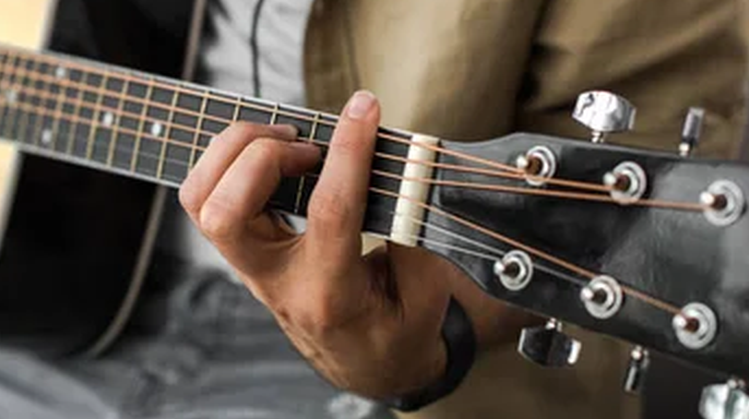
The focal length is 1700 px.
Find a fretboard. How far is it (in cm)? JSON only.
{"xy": [132, 121], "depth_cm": 108.0}
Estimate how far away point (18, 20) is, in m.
1.23
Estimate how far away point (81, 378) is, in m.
1.29
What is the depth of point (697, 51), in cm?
106.2
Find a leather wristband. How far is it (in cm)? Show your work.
Location: (455, 363)
Edges: (411, 411), (468, 315)
Size in the image = √((468 − 411)² + (411 − 315)²) = 112 px
Actual size ≈ 6.9 cm
Distance = focal length × actual size / size in the image = 1700 × 6.9 / 112 = 104.7 cm
